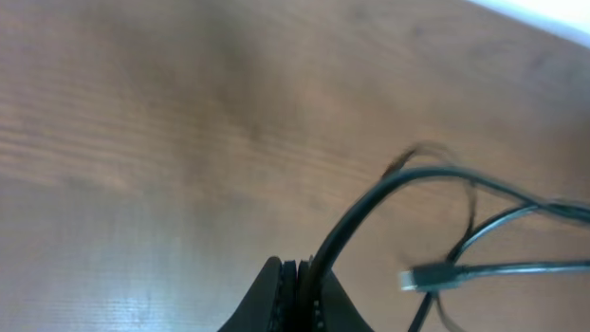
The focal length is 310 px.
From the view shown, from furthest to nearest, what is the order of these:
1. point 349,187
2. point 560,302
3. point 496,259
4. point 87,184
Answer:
point 560,302 → point 496,259 → point 349,187 → point 87,184

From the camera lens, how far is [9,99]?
25.5cm

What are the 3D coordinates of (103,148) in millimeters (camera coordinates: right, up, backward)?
(-169, 16, -272)

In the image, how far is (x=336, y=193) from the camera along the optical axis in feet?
1.114

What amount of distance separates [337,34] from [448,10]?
19.5 cm

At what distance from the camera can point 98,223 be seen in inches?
10.32

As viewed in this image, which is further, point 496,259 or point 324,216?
point 496,259

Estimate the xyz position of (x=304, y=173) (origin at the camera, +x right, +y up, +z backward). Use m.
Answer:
(0.010, -0.008, -0.331)

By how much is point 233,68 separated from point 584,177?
0.568 meters

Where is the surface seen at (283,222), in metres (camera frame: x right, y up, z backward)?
(-0.012, -0.058, -0.315)

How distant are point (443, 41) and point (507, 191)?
0.228m

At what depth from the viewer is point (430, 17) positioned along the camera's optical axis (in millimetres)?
426

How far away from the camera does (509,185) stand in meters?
0.429

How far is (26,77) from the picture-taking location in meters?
0.261

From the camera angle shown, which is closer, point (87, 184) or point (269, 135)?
point (87, 184)

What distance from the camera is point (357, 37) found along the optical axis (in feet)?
1.245

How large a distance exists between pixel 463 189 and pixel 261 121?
10.92 inches

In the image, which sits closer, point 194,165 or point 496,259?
point 194,165

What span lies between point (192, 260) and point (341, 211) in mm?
161

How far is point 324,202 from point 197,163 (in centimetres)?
13.7

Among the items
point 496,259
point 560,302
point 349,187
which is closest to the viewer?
point 349,187

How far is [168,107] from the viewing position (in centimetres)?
29.5

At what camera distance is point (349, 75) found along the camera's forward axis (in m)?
0.368
